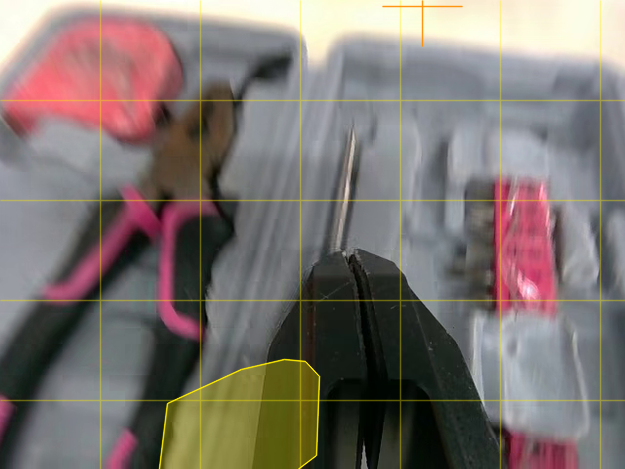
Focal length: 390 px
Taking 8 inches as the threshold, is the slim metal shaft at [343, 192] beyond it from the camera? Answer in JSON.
{"value": false}
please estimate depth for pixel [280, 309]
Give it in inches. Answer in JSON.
{"value_in": 4.3}
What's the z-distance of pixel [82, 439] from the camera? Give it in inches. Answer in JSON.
{"value_in": 4.0}
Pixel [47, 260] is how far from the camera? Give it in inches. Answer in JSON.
{"value_in": 4.9}
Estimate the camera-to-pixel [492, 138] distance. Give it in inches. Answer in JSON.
{"value_in": 5.5}
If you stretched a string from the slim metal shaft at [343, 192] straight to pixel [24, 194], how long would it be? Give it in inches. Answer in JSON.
{"value_in": 4.5}
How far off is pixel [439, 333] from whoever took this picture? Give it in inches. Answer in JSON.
{"value_in": 2.6}
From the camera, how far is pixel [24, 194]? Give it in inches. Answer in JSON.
{"value_in": 5.4}
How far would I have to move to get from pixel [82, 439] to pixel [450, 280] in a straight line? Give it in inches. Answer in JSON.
{"value_in": 4.5}
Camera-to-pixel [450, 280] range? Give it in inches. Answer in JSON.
{"value_in": 4.8}
